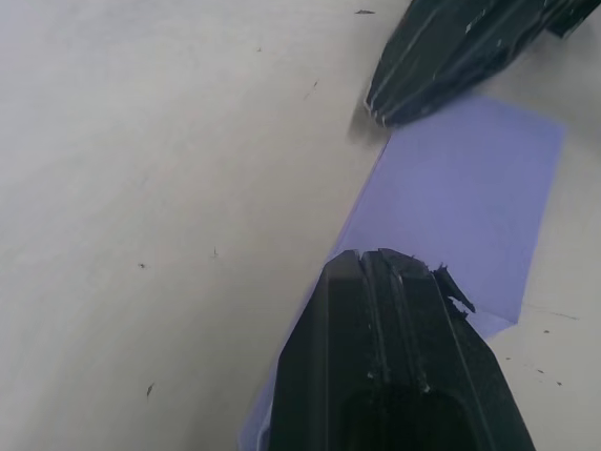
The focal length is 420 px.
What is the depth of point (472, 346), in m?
0.065
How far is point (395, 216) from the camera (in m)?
0.109
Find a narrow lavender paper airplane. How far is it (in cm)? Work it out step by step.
Location: (454, 196)
Edges: (380, 158), (536, 238)
Size in the image = √((536 - 380)² + (238 - 158)²) = 175 px
Physical size ≈ 4.9 cm
Distance = focal length × physical size / size in the image = 420 × 4.9 / 175 = 11.8 cm
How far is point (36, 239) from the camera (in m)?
0.108
